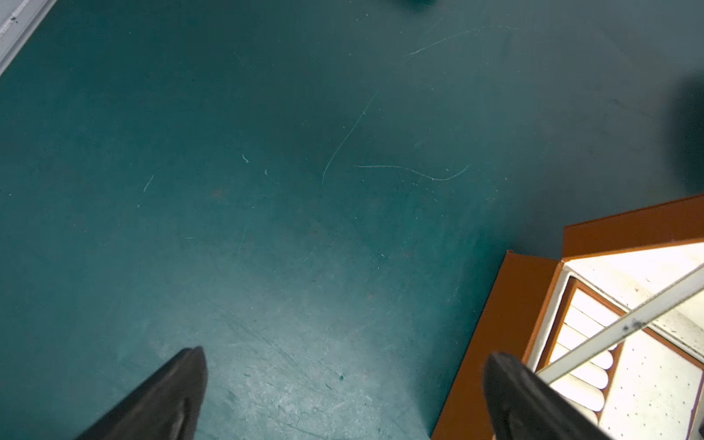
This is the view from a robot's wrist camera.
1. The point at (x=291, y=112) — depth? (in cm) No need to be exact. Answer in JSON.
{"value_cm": 24}
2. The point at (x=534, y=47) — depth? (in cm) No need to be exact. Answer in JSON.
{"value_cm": 30}
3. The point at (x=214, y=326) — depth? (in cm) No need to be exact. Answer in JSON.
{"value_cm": 23}
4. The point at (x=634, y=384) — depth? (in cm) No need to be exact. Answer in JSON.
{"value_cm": 24}
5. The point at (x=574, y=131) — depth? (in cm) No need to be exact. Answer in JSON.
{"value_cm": 31}
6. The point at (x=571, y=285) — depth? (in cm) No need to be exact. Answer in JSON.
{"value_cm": 23}
